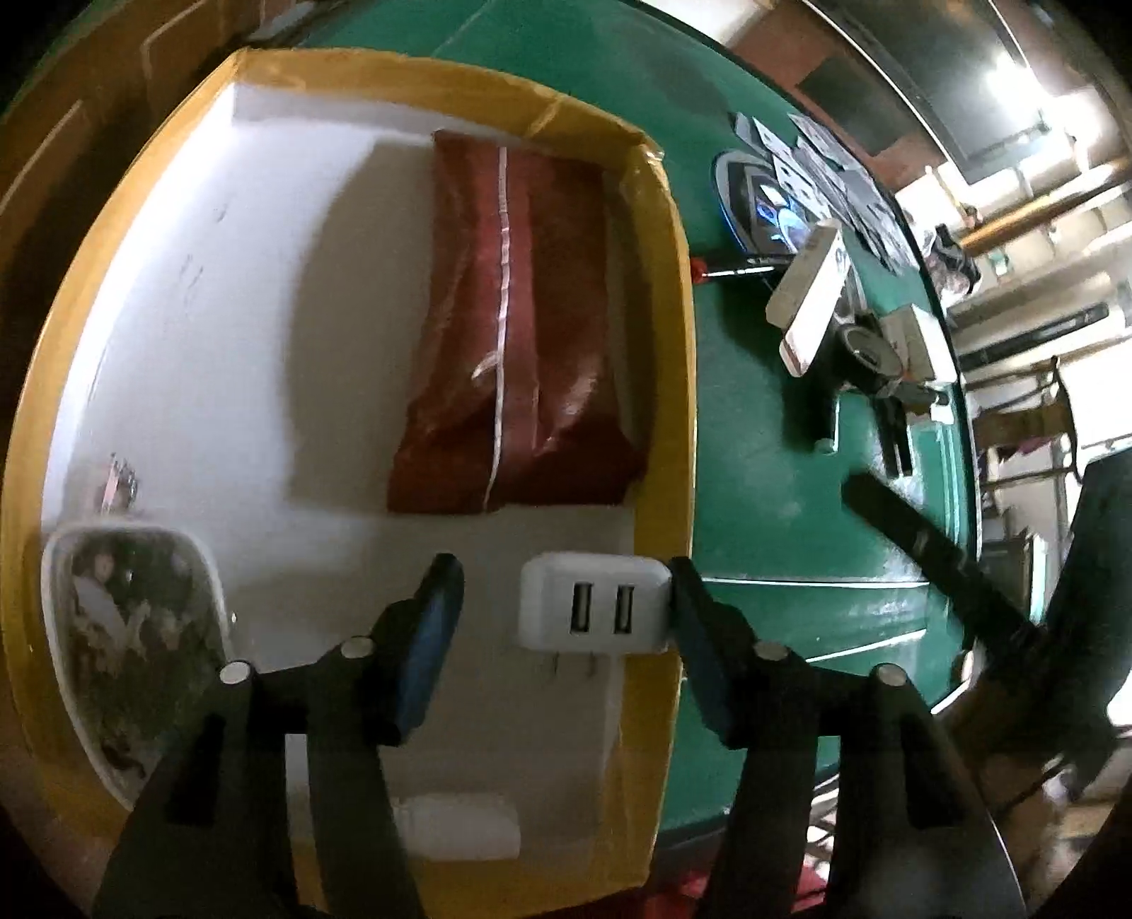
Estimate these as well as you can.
How long is the white two-port USB charger at its longest point?
1) 3.7 cm
2) 1.7 cm
3) 2.5 cm
=> 1)
I need to know which is nearer the camera, the yellow-rimmed box or the white two-port USB charger.
1) the white two-port USB charger
2) the yellow-rimmed box
=> 1)
What depth does the camera see the dark red pouch at?
1) 27.4 cm
2) 56.7 cm
3) 6.4 cm
4) 13.2 cm
=> 4)
